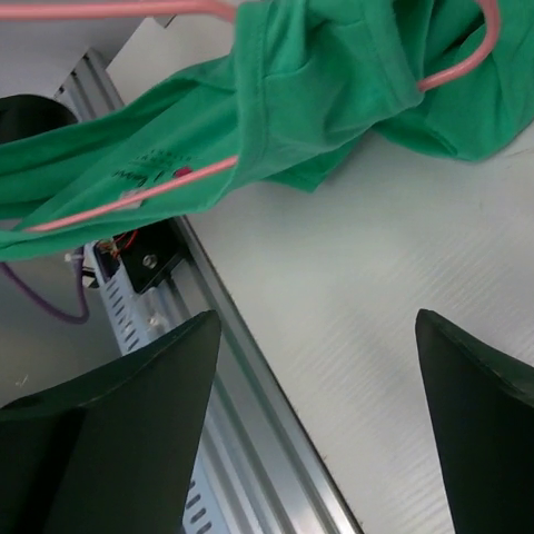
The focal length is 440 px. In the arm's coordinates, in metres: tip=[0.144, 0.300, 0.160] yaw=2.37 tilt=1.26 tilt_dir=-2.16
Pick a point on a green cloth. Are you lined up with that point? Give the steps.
Green cloth: at (316, 71)
Going straight down, the gripper lands at: (435, 365)
Gap right in the picture ≈ 0.006 m (as if seen from straight overhead; perspective puts the point's pixel left of the landing spot)
Gap up in the picture ≈ 0.099 m
Picture right, in the arm's axes = (cos(yaw), sin(yaw)) = (cos(2.37), sin(2.37)) = (-0.717, 0.697)
Picture up, in the arm's axes = (-sin(yaw), cos(yaw)) = (-0.697, -0.717)
Move = gap right × picture right + gap up × picture up = 0.006 × (-0.717, 0.697) + 0.099 × (-0.697, -0.717) = (-0.073, -0.067) m
Target = tip + move = (0.144, 0.300) + (-0.073, -0.067) = (0.071, 0.233) m
Distance to move = √((-0.073)² + (-0.067)²) = 0.099 m
Lined up (within 0.02 m)? 0.099 ≥ 0.02, so no
